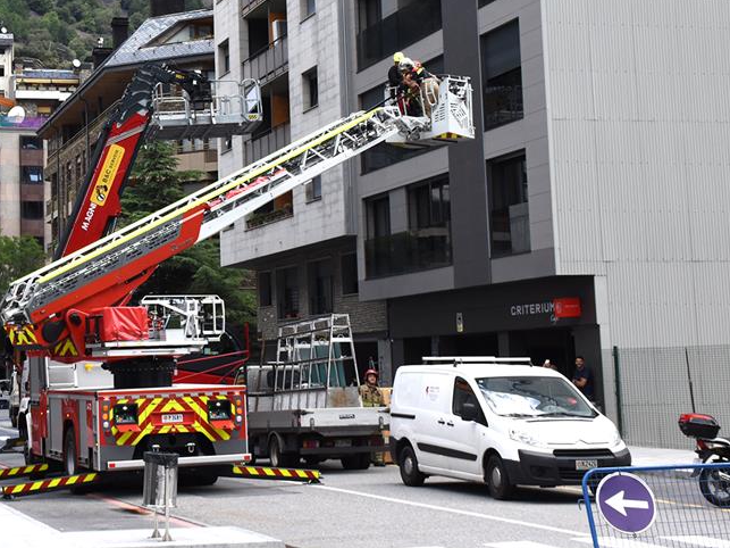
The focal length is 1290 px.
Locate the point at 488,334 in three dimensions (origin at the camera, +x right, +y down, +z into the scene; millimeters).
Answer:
(3321, 1630, 34501)

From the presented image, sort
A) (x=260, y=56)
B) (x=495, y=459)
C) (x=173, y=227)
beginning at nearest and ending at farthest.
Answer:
(x=495, y=459) < (x=173, y=227) < (x=260, y=56)

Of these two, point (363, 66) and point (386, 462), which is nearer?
point (386, 462)

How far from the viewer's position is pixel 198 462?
1894 cm

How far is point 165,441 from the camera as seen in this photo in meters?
18.8

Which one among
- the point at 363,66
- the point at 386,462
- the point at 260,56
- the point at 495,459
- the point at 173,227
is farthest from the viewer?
the point at 260,56

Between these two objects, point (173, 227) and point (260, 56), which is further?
point (260, 56)

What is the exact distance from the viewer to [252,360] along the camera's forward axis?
2226 inches

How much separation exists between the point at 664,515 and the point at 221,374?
700 inches

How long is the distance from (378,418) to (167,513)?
9874mm

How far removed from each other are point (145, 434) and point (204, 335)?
2467 mm

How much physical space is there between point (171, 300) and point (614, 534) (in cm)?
1431

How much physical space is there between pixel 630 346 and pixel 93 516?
16.3 meters

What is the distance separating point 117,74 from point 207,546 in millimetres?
57826

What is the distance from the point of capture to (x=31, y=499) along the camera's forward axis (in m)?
18.6

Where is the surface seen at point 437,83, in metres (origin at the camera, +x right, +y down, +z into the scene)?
(1.31, -3.43, 23.18)

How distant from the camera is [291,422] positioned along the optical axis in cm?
2252

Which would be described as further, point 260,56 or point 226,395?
point 260,56

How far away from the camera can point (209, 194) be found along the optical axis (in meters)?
21.5

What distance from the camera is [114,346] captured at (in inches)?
765

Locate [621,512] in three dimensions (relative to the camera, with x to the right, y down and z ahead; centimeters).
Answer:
(154, 143, 773)

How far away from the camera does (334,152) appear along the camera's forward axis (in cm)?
2309

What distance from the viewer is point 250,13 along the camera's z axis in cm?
4670
